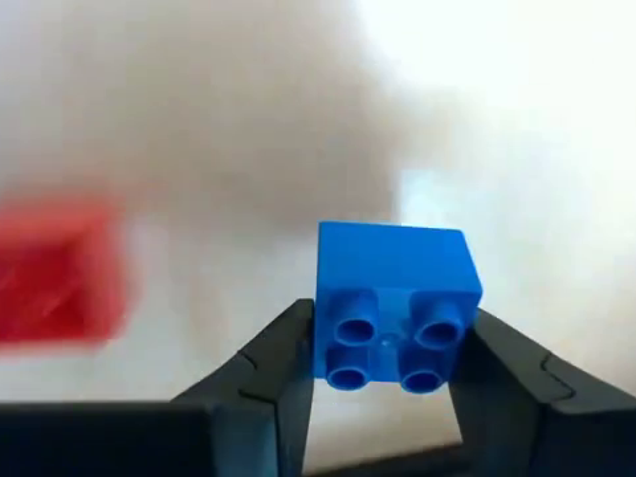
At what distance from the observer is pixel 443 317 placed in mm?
78

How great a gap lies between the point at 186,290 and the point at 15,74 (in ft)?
0.215

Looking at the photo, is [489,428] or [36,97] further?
[36,97]

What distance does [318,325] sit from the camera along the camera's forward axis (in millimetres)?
85

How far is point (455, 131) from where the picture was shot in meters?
0.110

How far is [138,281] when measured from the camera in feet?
0.408

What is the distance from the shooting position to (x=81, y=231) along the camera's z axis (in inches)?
3.65

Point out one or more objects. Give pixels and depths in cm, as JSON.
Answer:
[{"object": "blue four-stud block", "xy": [391, 298], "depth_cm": 8.1}, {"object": "red block", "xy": [27, 270], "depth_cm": 9.7}]

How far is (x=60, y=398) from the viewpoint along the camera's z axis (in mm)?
144

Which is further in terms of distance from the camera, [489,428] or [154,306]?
[154,306]

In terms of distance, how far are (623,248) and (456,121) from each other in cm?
7.4

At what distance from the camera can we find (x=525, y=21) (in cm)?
9.8

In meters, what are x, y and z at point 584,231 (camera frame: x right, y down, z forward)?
(0.082, -0.002, 0.128)

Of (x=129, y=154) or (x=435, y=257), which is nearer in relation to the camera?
(x=435, y=257)

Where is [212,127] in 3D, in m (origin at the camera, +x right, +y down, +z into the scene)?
(-0.025, -0.027, 0.105)

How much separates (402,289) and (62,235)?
0.071m

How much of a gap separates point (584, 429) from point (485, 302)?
92 millimetres

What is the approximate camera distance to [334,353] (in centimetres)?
8.8
